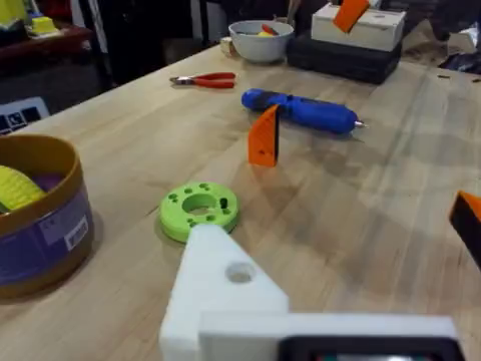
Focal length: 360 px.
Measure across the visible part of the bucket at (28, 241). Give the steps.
Physical span ~ 15.7 cm
Edges: (31, 134), (31, 292)
Apparent span = 292 - 134 = 158 px
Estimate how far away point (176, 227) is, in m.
0.38
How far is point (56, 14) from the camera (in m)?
3.30
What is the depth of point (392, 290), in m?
0.35
